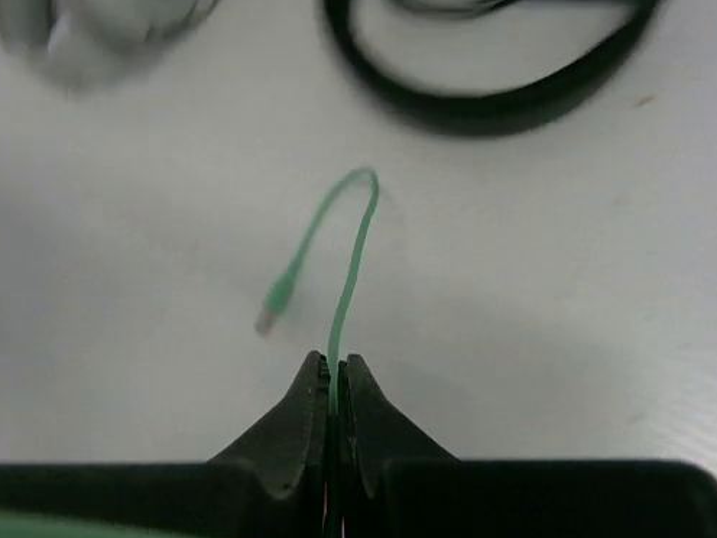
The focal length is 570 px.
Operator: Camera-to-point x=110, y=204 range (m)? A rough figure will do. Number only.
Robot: 0.36
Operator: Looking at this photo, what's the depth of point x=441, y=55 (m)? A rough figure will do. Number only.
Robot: 0.29
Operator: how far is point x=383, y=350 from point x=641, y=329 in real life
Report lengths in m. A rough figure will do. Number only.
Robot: 0.11
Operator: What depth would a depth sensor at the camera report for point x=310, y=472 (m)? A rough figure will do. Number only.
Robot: 0.07
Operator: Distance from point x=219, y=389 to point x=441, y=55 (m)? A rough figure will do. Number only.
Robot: 0.21
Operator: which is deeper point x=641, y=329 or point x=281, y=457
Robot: point x=641, y=329
